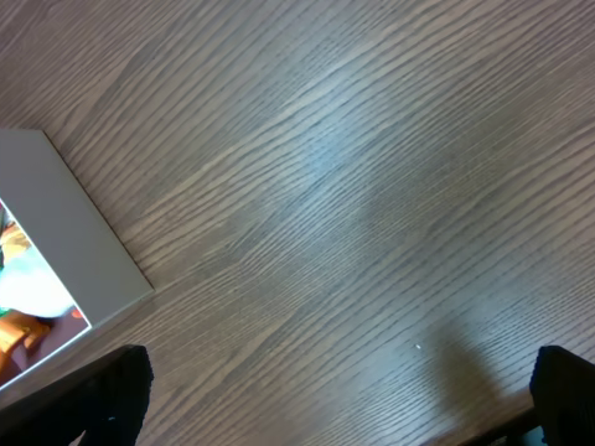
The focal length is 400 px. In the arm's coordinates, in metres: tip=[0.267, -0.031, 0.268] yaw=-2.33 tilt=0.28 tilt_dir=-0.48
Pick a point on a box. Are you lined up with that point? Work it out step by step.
Box: at (14, 159)
Going straight down, the gripper lands at: (360, 210)
Offset right in the picture ≈ -0.291 m
Offset up in the picture ≈ 0.044 m
Picture right, in the arm's axes = (cos(yaw), sin(yaw)) = (cos(-2.33), sin(-2.33)) = (-0.688, -0.725)
Picture up, in the arm's axes = (-sin(yaw), cos(yaw)) = (0.725, -0.688)
Move = offset right · picture right + offset up · picture up = -0.291 · (-0.688, -0.725) + 0.044 · (0.725, -0.688) = (0.232, 0.181) m
New position = tip + move = (0.267, -0.031) + (0.232, 0.181) = (0.499, 0.150) m
Length of the move = √(0.232² + 0.181²) = 0.294 m
Lined up (within 0.02 m)? 0.294 ≥ 0.02, so no
